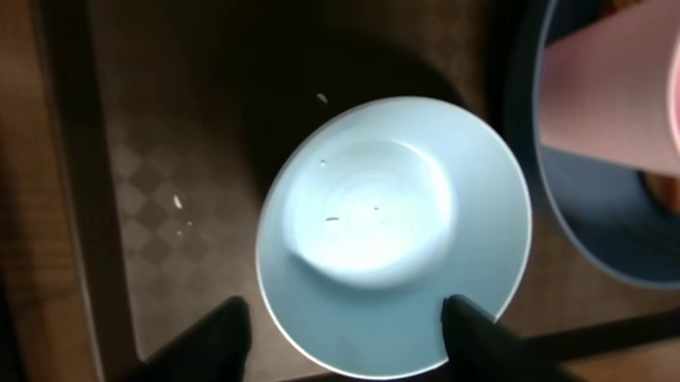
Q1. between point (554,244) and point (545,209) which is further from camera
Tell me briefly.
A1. Point (554,244) is further.

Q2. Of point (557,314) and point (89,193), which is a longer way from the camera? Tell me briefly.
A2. It's point (557,314).

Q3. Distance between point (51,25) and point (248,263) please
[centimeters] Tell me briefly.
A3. Just about 13.1 centimetres.

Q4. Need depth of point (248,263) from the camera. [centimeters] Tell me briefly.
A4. It's roughly 17.5 centimetres from the lens.

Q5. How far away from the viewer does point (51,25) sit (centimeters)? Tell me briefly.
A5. It's about 14.0 centimetres away.

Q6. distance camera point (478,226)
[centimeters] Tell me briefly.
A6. The camera is 17.4 centimetres from point (478,226).

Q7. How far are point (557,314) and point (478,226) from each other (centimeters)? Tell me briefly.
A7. Roughly 11.3 centimetres in a straight line.

